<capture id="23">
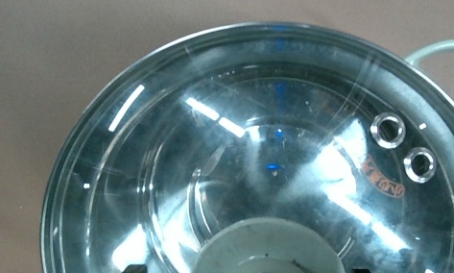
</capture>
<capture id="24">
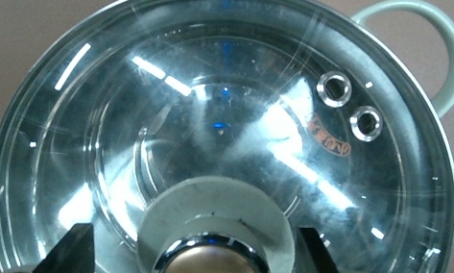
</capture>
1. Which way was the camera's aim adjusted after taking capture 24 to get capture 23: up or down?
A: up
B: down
A
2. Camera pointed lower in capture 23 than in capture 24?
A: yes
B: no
B
